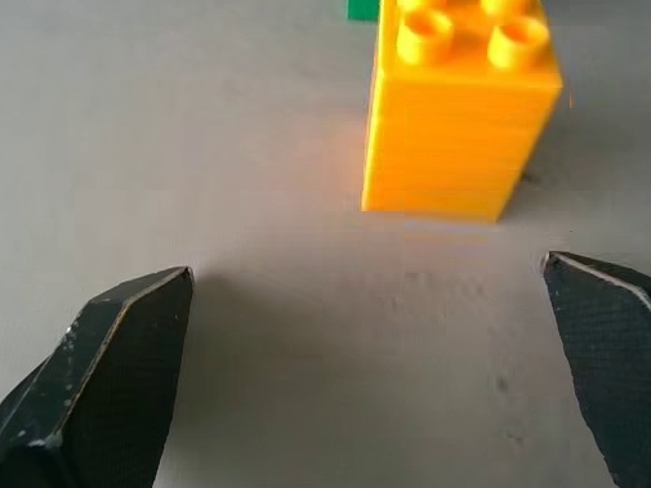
The depth at the spot at column 520, row 453 is 3.4 inches.
From the lens, the spot at column 333, row 468 is about 3.3 inches away.
The straight-line distance between the spot at column 428, row 450 and the spot at column 437, row 66 is 2.6 inches.
The depth at the spot at column 429, row 148 is 3.7 inches.
The vector from the spot at column 333, row 468 to the spot at column 291, row 331 has a length of 1.0 inches.
The camera is separated from the spot at column 389, row 339 by 3.9 inches.
The camera's distance to the spot at column 437, row 66 comes out to 3.3 inches.
Seen from the camera, the spot at column 291, row 331 lies at a depth of 3.9 inches.
